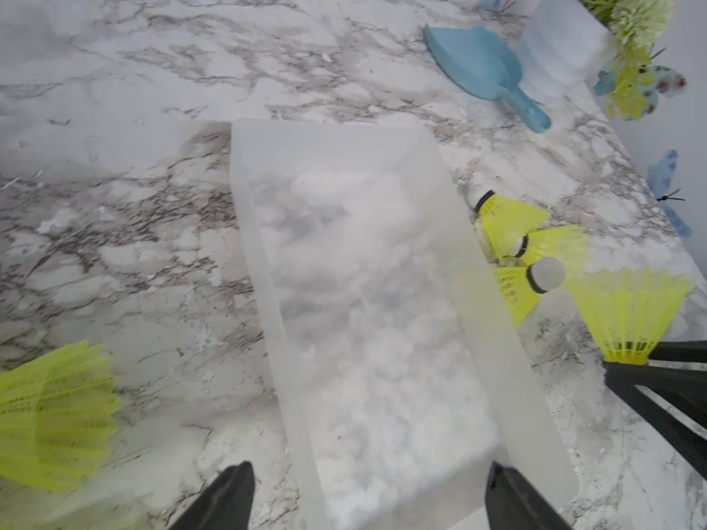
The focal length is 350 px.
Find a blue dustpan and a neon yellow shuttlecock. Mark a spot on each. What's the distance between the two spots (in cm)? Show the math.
Blue dustpan: pixel (472, 53), depth ≈ 48.5 cm
Neon yellow shuttlecock: pixel (630, 304), depth ≈ 22.0 cm
Offset across the image ≈ 31.2 cm
Depth offset = 48.5 - 22.0 = 26.5 cm
Distance = √(offset across the image² + depth offset²) = √(31.2² + 26.5²) = 40.9 cm
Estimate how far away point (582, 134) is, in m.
0.541
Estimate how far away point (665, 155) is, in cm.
59.5
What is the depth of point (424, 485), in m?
0.250
